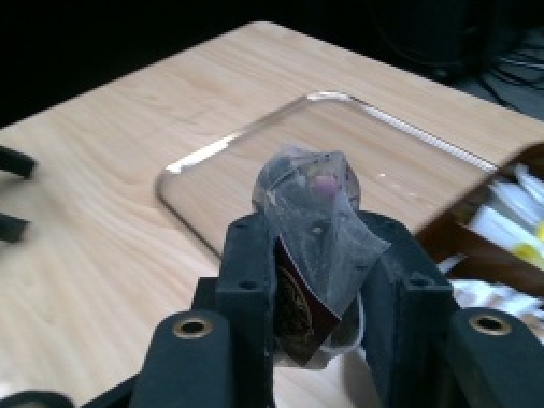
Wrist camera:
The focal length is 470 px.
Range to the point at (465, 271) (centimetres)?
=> 30.8
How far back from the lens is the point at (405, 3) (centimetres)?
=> 159.4
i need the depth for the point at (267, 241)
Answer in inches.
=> 3.6
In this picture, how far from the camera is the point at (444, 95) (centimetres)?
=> 52.9
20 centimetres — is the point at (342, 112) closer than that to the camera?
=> no
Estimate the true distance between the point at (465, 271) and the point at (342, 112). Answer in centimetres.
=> 26.2
